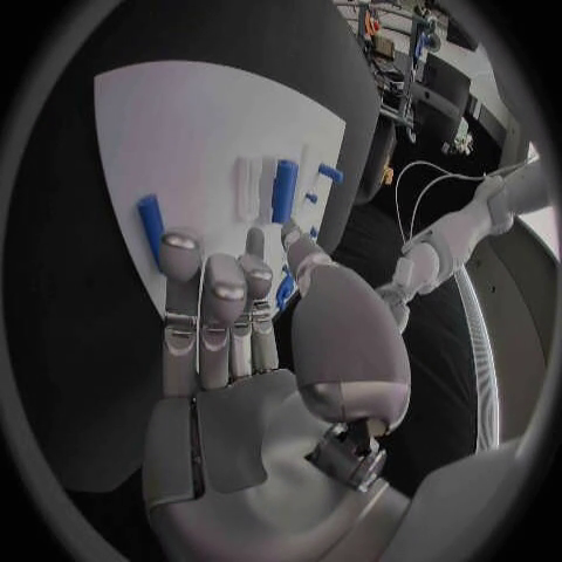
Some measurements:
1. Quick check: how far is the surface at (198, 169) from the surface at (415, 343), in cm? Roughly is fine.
144
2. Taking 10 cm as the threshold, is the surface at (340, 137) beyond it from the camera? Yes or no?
yes
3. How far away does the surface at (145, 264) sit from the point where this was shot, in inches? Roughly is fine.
4
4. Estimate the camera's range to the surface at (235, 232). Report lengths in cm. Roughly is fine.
17
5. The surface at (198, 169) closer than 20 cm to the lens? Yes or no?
yes
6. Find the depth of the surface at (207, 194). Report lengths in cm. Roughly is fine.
13
